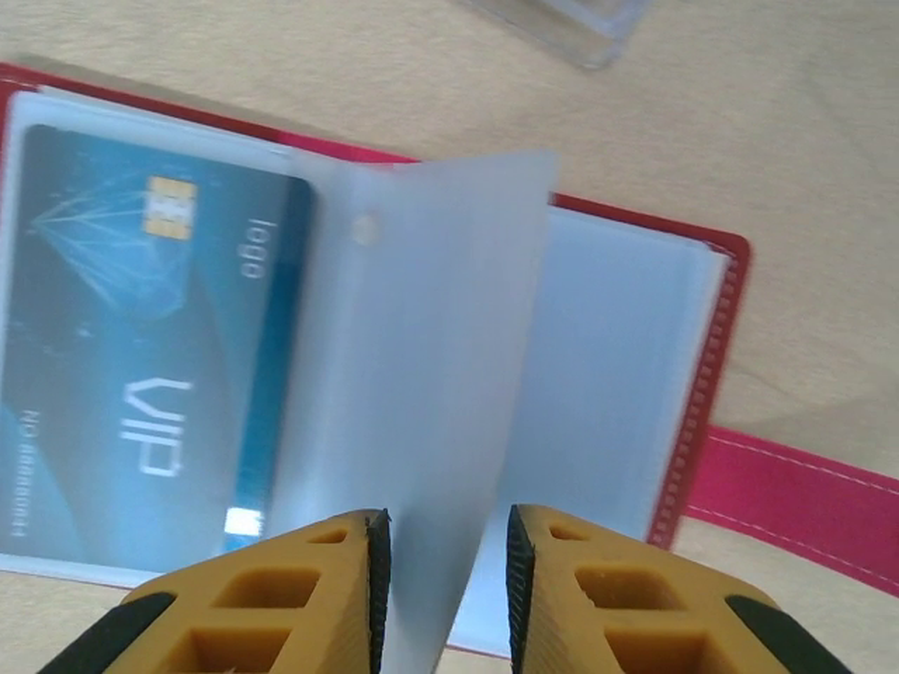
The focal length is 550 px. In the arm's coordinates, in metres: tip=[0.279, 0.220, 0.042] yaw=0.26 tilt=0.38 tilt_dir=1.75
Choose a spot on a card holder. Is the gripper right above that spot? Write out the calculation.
Card holder: at (708, 368)
Where the gripper would land: (449, 524)
Offset right in the image ~ 0.058 m
Offset up in the image ~ 0.024 m
Image right, in the arm's axes = (cos(yaw), sin(yaw)) = (cos(0.26), sin(0.26)) = (0.966, 0.257)
Image up, in the arm's axes = (-sin(yaw), cos(yaw)) = (-0.257, 0.966)
Move = offset right * image right + offset up * image up = 0.058 * (0.966, 0.257) + 0.024 * (-0.257, 0.966) = (0.050, 0.038) m
Target = tip + move = (0.279, 0.220) + (0.050, 0.038) = (0.329, 0.258) m
Distance to move = sqrt(0.050**2 + 0.038**2) = 0.063 m
Lined up (within 0.02 m)? 0.063 >= 0.02, so no
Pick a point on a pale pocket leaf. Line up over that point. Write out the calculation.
Pale pocket leaf: at (423, 322)
Where the gripper would land: (449, 524)
Offset right in the image ~ -0.004 m
Offset up in the image ~ 0.034 m
Image right, in the arm's axes = (cos(yaw), sin(yaw)) = (cos(0.26), sin(0.26)) = (0.966, 0.257)
Image up, in the arm's axes = (-sin(yaw), cos(yaw)) = (-0.257, 0.966)
Move = offset right * image right + offset up * image up = -0.004 * (0.966, 0.257) + 0.034 * (-0.257, 0.966) = (-0.013, 0.032) m
Target = tip + move = (0.279, 0.220) + (-0.013, 0.032) = (0.266, 0.252) m
Distance to move = sqrt((-0.013)**2 + 0.032**2) = 0.035 m
Lined up to begin with (within 0.02 m)? 0.035 >= 0.02, so no
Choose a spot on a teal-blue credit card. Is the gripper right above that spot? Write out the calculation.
Teal-blue credit card: at (139, 351)
Where the gripper would land: (449, 524)
Offset right in the image ~ -0.062 m
Offset up in the image ~ 0.028 m
Image right, in the arm's axes = (cos(yaw), sin(yaw)) = (cos(0.26), sin(0.26)) = (0.966, 0.257)
Image up, in the arm's axes = (-sin(yaw), cos(yaw)) = (-0.257, 0.966)
Move = offset right * image right + offset up * image up = -0.062 * (0.966, 0.257) + 0.028 * (-0.257, 0.966) = (-0.067, 0.011) m
Target = tip + move = (0.279, 0.220) + (-0.067, 0.011) = (0.212, 0.231) m
Distance to move = sqrt((-0.067)**2 + 0.011**2) = 0.068 m
Lined up (within 0.02 m)? 0.068 >= 0.02, so no
